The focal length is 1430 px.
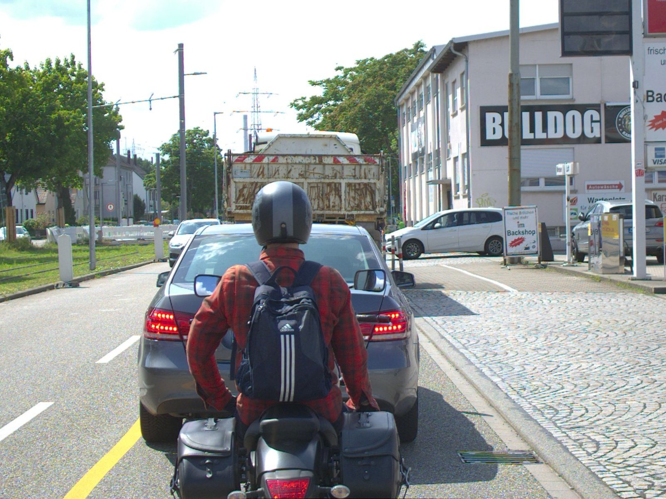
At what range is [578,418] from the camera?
10456mm

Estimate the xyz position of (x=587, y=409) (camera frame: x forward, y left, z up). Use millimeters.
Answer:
(10769, -1921, -1202)

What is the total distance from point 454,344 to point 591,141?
114ft

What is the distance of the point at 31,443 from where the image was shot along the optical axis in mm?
9649

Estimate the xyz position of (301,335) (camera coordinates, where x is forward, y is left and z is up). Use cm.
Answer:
(520, 12, -31)

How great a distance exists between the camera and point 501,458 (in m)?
9.07

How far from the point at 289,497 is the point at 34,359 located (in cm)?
1091

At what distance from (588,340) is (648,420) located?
598 cm

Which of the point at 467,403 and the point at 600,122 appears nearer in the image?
the point at 467,403

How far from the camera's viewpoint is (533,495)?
7.93 m

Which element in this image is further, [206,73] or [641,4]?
[206,73]

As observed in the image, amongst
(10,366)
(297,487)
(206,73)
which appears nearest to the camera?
(297,487)

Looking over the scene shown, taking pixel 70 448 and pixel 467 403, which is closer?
pixel 70 448

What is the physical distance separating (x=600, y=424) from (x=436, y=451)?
1.40 metres

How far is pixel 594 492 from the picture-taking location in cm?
779

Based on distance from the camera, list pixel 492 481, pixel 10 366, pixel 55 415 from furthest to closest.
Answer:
pixel 10 366, pixel 55 415, pixel 492 481

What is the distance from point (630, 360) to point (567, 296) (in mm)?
9652

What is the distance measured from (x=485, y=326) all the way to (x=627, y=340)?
3.21m

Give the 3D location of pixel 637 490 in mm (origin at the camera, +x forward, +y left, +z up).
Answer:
(7897, -1683, -1327)

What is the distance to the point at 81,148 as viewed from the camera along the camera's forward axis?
76.0 m

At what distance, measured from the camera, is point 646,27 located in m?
26.0

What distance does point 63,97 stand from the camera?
7383 centimetres

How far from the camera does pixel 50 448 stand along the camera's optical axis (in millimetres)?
9521
